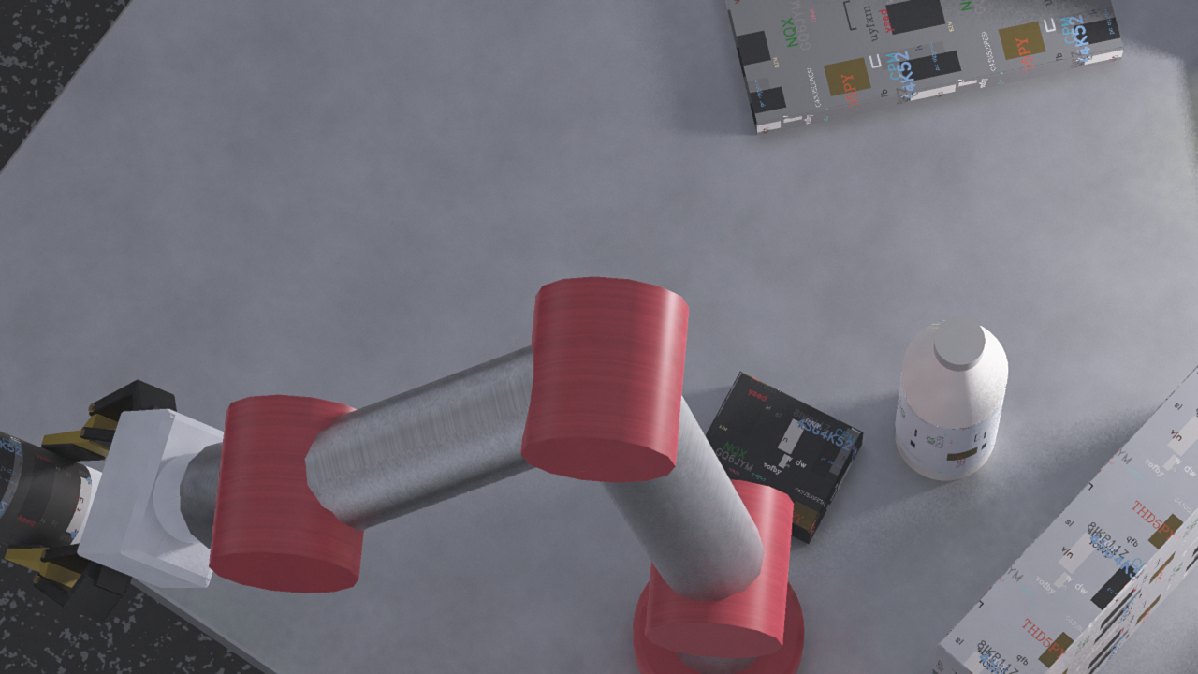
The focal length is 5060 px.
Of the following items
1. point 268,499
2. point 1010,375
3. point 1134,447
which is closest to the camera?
point 268,499

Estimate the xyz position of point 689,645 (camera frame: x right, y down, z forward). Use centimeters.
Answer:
(5.3, 18.0, 294.4)

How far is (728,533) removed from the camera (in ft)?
9.243

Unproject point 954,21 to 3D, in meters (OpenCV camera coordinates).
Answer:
(0.225, -0.200, 3.204)

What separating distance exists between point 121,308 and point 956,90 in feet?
1.790

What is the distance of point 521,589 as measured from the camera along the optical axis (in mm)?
3116

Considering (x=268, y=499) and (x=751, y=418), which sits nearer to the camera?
(x=268, y=499)

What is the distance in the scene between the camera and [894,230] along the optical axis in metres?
3.183

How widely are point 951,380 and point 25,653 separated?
104.4 cm

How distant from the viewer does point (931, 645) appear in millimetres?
3100

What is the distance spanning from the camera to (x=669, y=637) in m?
2.929

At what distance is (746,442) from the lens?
311.4 centimetres

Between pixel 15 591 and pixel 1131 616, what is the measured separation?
108.1cm

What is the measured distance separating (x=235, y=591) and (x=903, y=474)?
1.377ft

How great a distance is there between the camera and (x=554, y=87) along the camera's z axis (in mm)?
3217

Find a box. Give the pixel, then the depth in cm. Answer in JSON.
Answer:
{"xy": [783, 448], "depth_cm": 311.2}

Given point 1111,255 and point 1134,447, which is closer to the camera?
point 1134,447

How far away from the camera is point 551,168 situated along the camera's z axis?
3.200m
